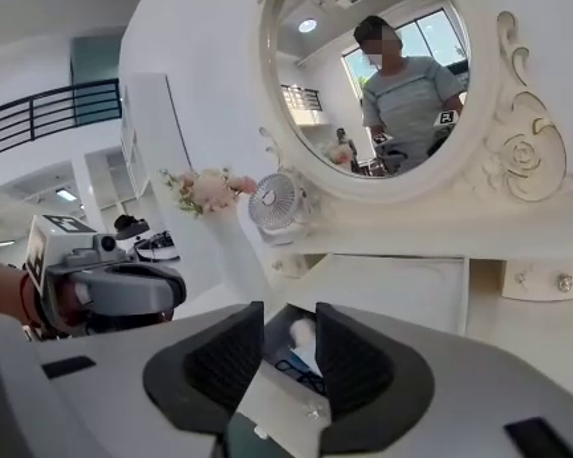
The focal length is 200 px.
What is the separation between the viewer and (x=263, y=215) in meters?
0.496

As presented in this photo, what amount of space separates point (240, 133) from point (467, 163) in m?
0.666

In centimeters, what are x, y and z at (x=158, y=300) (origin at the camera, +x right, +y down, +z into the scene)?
(-10.0, 5.8, 14.1)

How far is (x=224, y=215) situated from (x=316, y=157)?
27.5cm

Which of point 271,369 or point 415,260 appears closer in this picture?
point 271,369

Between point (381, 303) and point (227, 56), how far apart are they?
2.782 ft

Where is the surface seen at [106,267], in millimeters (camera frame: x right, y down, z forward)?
(-184, 44, 167)

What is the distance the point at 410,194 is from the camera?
1.130 ft

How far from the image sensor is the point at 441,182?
0.298 metres

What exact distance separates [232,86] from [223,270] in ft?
2.043

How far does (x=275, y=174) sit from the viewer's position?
511mm

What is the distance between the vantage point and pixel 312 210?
54.2cm

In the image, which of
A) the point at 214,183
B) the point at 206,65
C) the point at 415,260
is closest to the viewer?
the point at 415,260

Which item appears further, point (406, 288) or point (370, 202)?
point (370, 202)

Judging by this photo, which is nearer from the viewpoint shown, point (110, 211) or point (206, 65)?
point (206, 65)

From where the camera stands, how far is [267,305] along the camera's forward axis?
42.0cm

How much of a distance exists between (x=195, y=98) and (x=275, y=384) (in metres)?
1.079

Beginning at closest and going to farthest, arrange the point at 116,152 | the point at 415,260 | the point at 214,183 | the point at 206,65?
the point at 415,260
the point at 214,183
the point at 206,65
the point at 116,152

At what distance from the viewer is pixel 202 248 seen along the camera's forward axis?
3.758 ft

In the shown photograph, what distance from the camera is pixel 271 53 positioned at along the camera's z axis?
0.426 metres

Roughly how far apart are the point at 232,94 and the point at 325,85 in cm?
38.3

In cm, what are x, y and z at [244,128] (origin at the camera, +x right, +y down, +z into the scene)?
(-14.7, -34.8, 63.4)

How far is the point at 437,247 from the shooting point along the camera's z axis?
0.269 m
